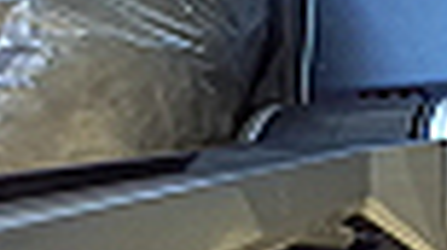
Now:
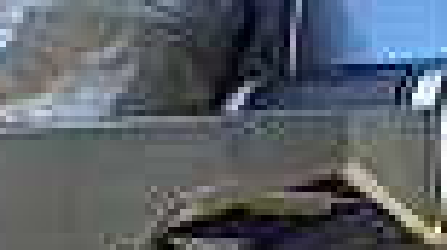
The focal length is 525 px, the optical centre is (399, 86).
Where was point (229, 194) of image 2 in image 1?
[255, 246]
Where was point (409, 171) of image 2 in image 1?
[427, 204]
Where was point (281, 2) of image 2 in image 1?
[294, 25]
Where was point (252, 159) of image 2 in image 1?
[278, 208]
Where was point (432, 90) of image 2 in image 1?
out of view
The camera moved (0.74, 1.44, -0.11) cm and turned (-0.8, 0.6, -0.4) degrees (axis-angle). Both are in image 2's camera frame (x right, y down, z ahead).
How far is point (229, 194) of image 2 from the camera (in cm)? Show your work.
In image 1: (255, 246)
Lens distortion: small
Corrected for the turn = (255, 246) rotated by (0.8, -0.6, 0.4) degrees = (249, 237)
Parallax in y = 237 - 194 = 43 px
Pixels from centre = 237 - 86 = 151 px
Depth = (focal length * move down - pixels from centre * move ahead) / parallax = (525 * 1.44 - 151 * (-0.11)) / 43 = (756 - (-16.61)) / 43 = 772.61 / 43 = 18.0 cm
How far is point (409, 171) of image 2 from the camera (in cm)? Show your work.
In image 1: (427, 204)
Lens distortion: small
Corrected for the turn = (427, 204) rotated by (0.8, -0.6, 0.4) degrees = (421, 196)
Parallax in y = 196 - 171 = 25 px
Pixels from centre = 196 - 86 = 110 px
Depth = (focal length * move down - pixels from centre * move ahead) / parallax = (525 * 1.44 - 110 * (-0.11)) / 25 = (756 - (-12.1)) / 25 = 768.1 / 25 = 30.7 cm
